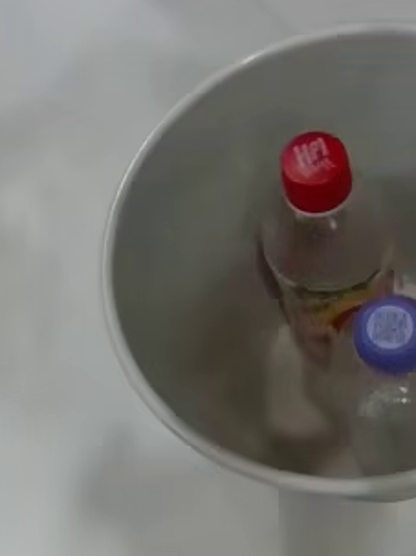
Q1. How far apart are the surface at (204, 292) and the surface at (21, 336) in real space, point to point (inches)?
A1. 9.3 inches.

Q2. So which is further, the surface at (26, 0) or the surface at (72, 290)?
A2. The surface at (26, 0).

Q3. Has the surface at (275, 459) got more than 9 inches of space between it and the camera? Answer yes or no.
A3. Yes.

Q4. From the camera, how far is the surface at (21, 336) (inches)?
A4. 22.8 inches.

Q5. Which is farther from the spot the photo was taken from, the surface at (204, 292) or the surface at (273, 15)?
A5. The surface at (273, 15).

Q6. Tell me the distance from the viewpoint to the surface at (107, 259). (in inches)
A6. 12.4 inches.

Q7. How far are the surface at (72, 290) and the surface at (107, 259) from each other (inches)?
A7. 11.0 inches.

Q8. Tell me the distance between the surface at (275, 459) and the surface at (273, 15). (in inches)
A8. 15.1 inches.

